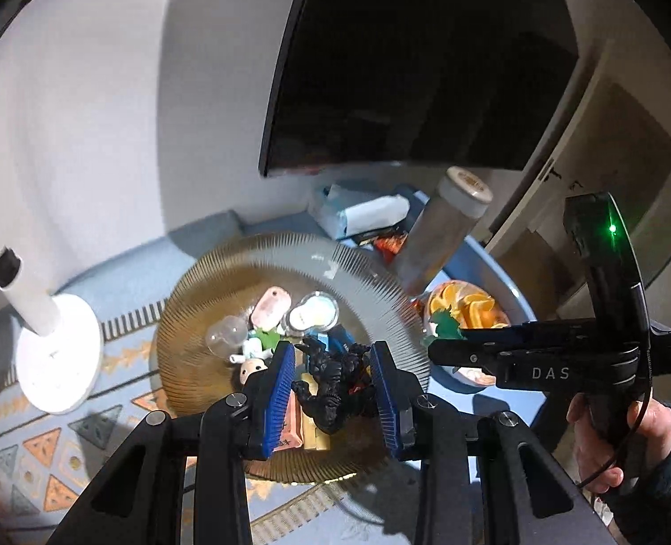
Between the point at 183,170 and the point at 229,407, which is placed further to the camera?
the point at 183,170

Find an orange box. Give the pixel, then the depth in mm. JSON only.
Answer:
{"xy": [291, 431], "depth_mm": 202}

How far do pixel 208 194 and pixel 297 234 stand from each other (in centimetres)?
13.8

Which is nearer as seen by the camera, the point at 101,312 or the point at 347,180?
the point at 101,312

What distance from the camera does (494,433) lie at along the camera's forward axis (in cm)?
6.1

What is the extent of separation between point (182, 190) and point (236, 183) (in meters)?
0.077

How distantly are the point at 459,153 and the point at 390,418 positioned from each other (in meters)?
0.477

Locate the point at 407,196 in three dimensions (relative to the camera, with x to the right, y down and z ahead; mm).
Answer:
(137, -143, 492)

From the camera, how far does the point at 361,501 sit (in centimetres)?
21.1

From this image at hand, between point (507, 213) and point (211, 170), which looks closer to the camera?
point (211, 170)

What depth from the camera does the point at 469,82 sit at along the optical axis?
0.287 meters

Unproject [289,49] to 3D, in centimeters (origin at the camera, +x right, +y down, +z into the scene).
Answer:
(-3.4, -17.2, 15.6)

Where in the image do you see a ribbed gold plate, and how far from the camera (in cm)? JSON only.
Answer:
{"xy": [191, 302], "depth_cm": 25.8}

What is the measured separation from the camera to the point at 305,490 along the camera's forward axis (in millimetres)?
209

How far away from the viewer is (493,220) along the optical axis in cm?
162.2

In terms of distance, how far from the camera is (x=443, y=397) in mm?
320

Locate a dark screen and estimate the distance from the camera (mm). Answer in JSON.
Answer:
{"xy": [422, 70], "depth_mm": 234}

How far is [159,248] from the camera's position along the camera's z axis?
1.069 feet

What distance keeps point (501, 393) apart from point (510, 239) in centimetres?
190.6

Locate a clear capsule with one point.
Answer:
(227, 335)

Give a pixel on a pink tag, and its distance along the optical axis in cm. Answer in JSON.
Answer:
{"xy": [271, 308], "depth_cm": 31.9}

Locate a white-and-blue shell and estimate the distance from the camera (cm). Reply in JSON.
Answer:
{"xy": [311, 315], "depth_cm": 32.0}

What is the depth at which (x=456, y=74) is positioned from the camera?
26.3cm
